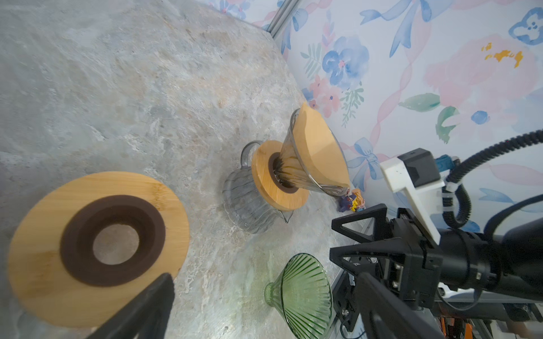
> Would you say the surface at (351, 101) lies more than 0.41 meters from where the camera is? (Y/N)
Y.
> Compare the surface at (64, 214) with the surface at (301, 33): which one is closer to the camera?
The surface at (64, 214).
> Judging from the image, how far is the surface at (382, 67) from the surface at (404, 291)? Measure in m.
Around 0.582 meters.
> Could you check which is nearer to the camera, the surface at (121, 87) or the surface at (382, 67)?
The surface at (121, 87).
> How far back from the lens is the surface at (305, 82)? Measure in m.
Around 0.727 meters.
